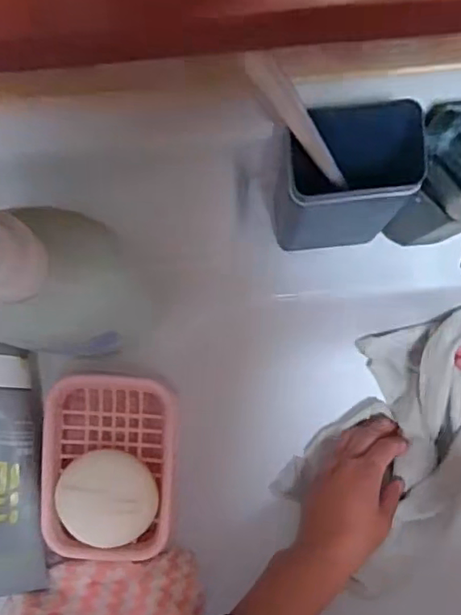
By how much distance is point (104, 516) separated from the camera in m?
0.35

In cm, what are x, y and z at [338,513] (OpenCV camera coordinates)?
(8.3, 15.8, 42.5)

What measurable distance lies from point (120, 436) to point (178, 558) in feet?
0.34

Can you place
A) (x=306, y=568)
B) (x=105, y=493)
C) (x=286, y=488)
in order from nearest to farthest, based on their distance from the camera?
1. (x=105, y=493)
2. (x=306, y=568)
3. (x=286, y=488)

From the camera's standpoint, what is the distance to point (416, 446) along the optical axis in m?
0.49

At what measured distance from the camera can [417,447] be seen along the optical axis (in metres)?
0.49

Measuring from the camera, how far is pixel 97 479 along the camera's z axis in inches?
13.94

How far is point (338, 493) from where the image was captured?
0.43m

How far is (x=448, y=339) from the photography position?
1.505 ft

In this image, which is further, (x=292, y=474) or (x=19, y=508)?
(x=292, y=474)

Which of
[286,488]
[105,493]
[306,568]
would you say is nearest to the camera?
[105,493]

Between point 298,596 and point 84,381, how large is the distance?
0.21 m

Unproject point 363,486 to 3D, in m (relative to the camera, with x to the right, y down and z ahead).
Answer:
(0.105, 0.140, 0.438)

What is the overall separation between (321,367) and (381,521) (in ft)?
0.47

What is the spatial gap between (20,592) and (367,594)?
0.913ft

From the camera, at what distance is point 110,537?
1.162ft

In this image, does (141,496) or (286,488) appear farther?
(286,488)

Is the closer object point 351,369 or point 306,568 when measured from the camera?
point 306,568

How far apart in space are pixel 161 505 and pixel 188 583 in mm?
81

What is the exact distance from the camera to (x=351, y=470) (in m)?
0.45

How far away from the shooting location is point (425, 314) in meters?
0.49

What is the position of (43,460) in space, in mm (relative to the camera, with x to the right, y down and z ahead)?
(-122, 100, 370)

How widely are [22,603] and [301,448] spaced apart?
267 mm
